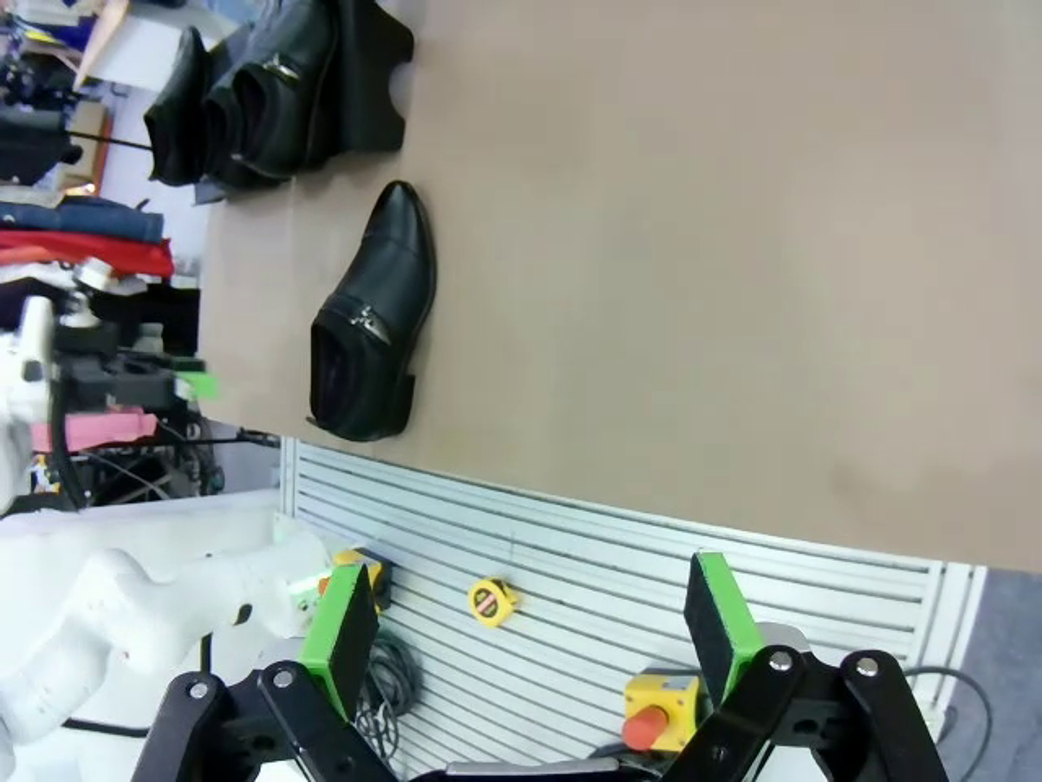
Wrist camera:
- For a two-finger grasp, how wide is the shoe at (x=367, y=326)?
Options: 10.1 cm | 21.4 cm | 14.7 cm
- 10.1 cm
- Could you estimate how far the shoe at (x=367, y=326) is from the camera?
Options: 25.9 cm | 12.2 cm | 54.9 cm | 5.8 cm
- 54.9 cm
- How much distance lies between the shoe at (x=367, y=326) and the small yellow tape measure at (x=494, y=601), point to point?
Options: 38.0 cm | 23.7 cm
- 38.0 cm
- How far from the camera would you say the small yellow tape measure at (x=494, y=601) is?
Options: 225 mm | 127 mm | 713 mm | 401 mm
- 713 mm
